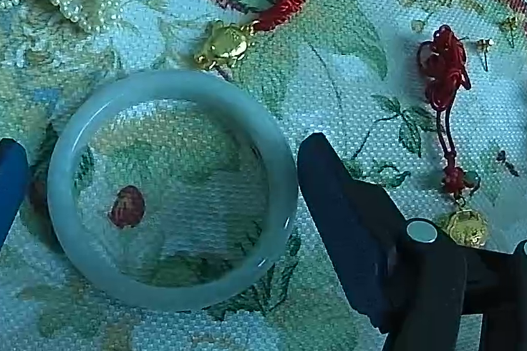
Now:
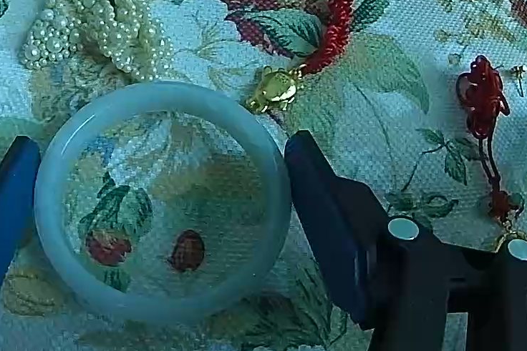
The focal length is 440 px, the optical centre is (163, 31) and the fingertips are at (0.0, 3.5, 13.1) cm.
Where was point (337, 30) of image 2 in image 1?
out of view
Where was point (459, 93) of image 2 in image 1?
[419, 62]
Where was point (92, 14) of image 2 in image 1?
out of view
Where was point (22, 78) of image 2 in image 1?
out of view
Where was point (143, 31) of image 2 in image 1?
out of view
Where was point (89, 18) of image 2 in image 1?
out of view
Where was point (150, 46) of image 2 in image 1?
out of view
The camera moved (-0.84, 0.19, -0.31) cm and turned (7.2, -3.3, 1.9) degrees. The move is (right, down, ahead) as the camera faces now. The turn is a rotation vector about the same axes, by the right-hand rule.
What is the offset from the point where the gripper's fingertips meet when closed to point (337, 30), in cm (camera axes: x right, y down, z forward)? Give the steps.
Same point in image 1: out of view, so can't triangulate
Depth ≈ 15.3 cm
Right of the camera ≈ 6.4 cm
Down from the camera ≈ 0.0 cm
Offset = (right, down, depth) - fingertips = (6.4, 0.0, 15.3) - (0.0, 3.5, 13.1) = (6.4, -3.5, 2.2) cm
If I closed now, would that point be between the fingertips? no
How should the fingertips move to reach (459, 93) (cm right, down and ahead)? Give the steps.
Same point in image 1: (419, 62)
Lens distortion: too large to triangulate
Depth ≈ 14.1 cm
Right of the camera ≈ 11.4 cm
Down from the camera ≈ 2.4 cm
Offset = (right, down, depth) - fingertips = (11.4, 2.4, 14.1) - (0.0, 3.5, 13.1) = (11.4, -1.1, 1.0) cm
If I closed now, would that point be between the fingertips? no
